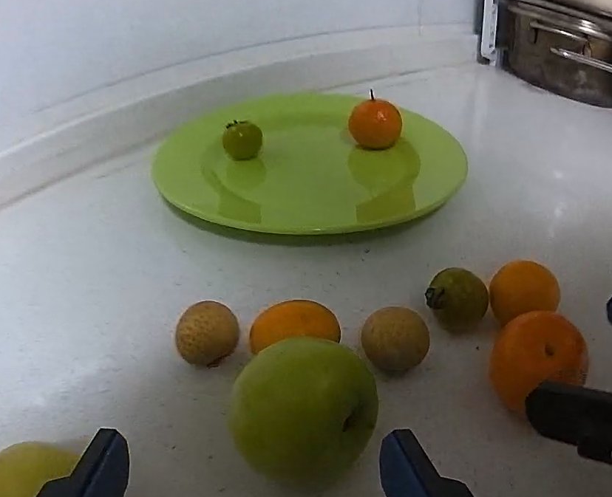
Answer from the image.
Prompt: Is the gap between the camera and the green apple at 302,408 smaller than 0.2 m? True or false?
Response: True

Prompt: pixel 213,47 further from lens than pixel 477,248
True or false?
Response: True

Prompt: Distance from pixel 213,47 to the green apple at 302,408?
Response: 0.378 m

